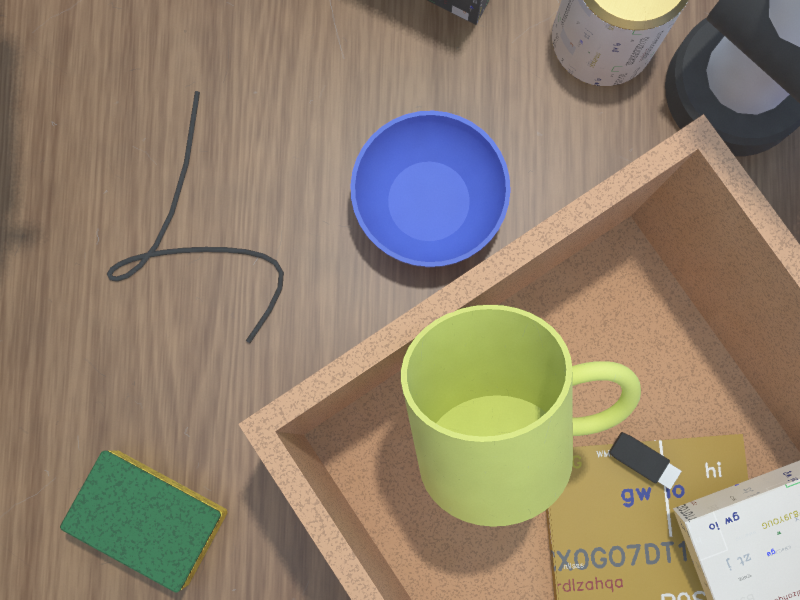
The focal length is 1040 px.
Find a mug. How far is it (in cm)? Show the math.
Pixel: (496, 395)
Endpoints: (417, 336), (571, 469)
Size in pixels = √((571 − 417)² + (469 − 336)²) = 203 px
Actual size ≈ 10.9 cm
Depth = focal length × actual size / size in pixels = 1040 × 10.9 / 203 = 55.8 cm
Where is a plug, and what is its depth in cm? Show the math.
Pixel: (644, 460)
Endpoints: (615, 442), (675, 480)
Size in pixels = √((675 − 615)² + (480 − 442)²) = 71 px
Actual size ≈ 4.6 cm
Depth = focal length × actual size / size in pixels = 1040 × 4.6 / 71 = 67.4 cm
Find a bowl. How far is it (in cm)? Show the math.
Pixel: (430, 188)
Endpoints: (351, 189), (509, 189)
Size in pixels = 509 − 351 = 158 px
Actual size ≈ 10.5 cm
Depth = focal length × actual size / size in pixels = 1040 × 10.5 / 158 = 69.1 cm
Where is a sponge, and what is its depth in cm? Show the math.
Pixel: (143, 519)
Endpoints: (82, 486), (205, 553)
Size in pixels = √((205 − 82)² + (553 − 486)²) = 140 px
Actual size ≈ 9.0 cm
Depth = focal length × actual size / size in pixels = 1040 × 9.0 / 140 = 66.9 cm
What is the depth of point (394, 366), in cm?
64.7
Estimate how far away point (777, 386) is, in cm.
67.1
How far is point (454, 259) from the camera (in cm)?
68.5
